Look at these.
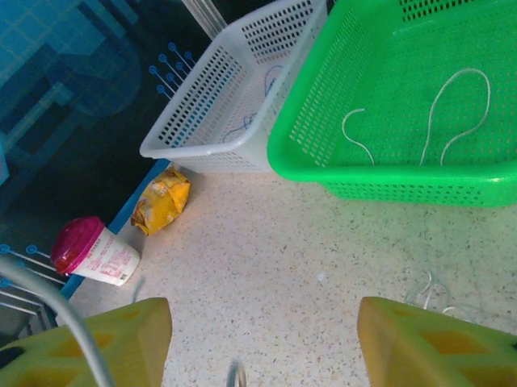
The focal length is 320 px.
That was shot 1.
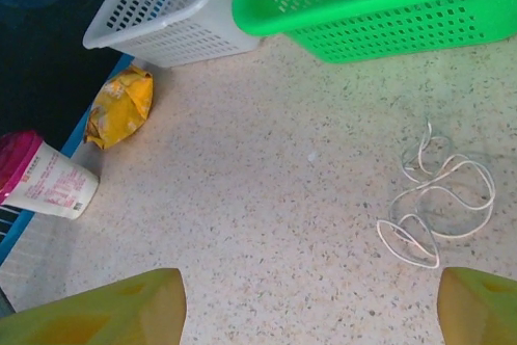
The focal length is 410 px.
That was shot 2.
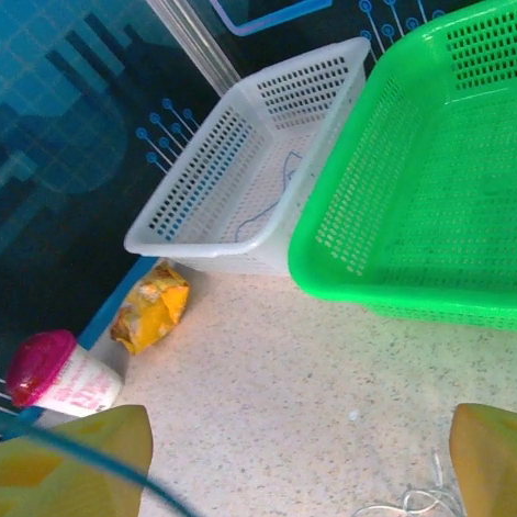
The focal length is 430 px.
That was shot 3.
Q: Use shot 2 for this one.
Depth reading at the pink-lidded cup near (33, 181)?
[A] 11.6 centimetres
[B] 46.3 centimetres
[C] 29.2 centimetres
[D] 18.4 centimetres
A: B
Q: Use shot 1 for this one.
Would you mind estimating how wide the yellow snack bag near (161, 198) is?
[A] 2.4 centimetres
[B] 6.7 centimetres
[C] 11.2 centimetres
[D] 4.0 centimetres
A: C
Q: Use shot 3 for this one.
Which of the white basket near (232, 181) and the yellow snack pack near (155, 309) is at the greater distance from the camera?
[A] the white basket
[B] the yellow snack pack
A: A
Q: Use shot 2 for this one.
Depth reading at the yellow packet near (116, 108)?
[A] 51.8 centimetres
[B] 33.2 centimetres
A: A
